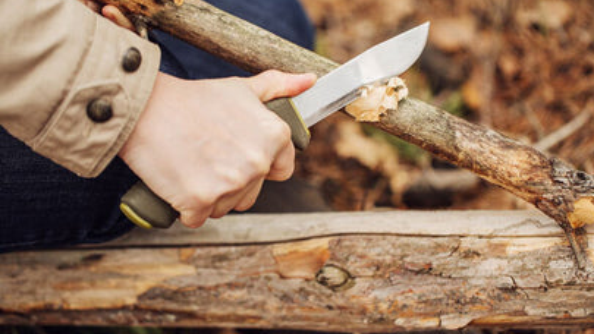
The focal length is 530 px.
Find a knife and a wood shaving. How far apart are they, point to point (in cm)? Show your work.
Knife: at (302, 110), depth ~ 32.3 cm
Wood shaving: at (377, 100), depth ~ 33.1 cm
Gap in the image plane ~ 4.7 cm
Depth gap = 33.1 - 32.3 = 0.8 cm
Total distance = sqrt(gap in the image plane**2 + depth gap**2) = sqrt(4.7**2 + 0.8**2) = 4.8 cm
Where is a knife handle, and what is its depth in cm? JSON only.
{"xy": [165, 211], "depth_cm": 29.2}
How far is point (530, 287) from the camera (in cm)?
33.9
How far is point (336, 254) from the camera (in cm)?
35.8
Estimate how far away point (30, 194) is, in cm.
32.6
